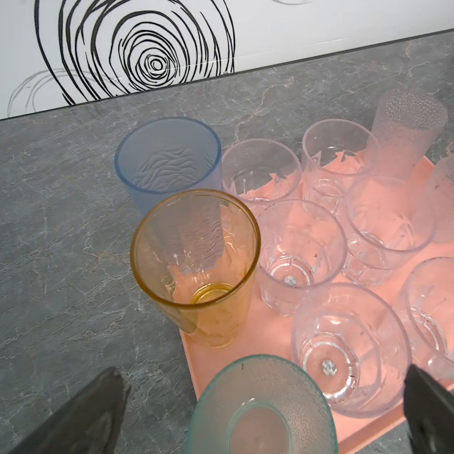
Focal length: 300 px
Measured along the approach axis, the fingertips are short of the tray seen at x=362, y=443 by 78 mm.
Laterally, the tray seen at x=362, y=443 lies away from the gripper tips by 83 mm to the right.
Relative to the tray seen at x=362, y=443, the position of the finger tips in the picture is higher.
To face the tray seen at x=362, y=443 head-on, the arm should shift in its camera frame down.
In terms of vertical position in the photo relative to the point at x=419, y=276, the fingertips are further down.
